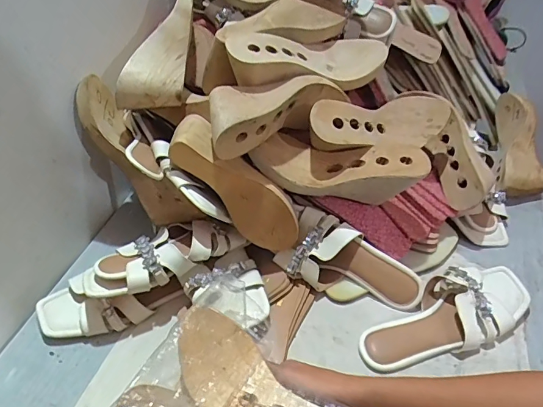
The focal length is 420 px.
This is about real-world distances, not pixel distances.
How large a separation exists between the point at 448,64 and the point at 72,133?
1.958 ft

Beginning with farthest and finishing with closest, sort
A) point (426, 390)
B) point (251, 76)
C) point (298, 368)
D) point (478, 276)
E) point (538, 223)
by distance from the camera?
point (538, 223)
point (478, 276)
point (251, 76)
point (298, 368)
point (426, 390)

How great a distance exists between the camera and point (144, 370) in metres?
0.37

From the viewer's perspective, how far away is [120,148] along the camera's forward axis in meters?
0.56

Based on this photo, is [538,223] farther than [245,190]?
Yes

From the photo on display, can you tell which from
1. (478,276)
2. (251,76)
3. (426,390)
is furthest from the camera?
(478,276)

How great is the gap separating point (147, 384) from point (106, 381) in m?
0.18

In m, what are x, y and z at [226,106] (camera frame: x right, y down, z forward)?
(-0.052, -0.111, 0.481)

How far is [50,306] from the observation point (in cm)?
55.9

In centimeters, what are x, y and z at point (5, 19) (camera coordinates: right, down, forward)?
(-27.8, -19.2, 43.9)

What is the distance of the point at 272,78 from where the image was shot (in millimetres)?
534

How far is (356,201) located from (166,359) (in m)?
0.34

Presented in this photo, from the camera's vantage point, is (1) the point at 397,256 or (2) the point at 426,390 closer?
(2) the point at 426,390

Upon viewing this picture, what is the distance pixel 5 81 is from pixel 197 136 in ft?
0.70

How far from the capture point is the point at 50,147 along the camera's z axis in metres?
0.54

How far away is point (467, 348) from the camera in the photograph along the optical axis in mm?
527

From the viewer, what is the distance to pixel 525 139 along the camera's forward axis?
0.76 m

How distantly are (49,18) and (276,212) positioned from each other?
0.36 metres

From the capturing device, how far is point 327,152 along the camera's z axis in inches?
22.52

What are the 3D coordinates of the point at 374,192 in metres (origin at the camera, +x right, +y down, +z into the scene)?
(0.140, -0.014, 0.572)

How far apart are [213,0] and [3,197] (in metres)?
0.40

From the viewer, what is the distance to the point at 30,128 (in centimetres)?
49.9

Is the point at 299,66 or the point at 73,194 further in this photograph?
the point at 73,194
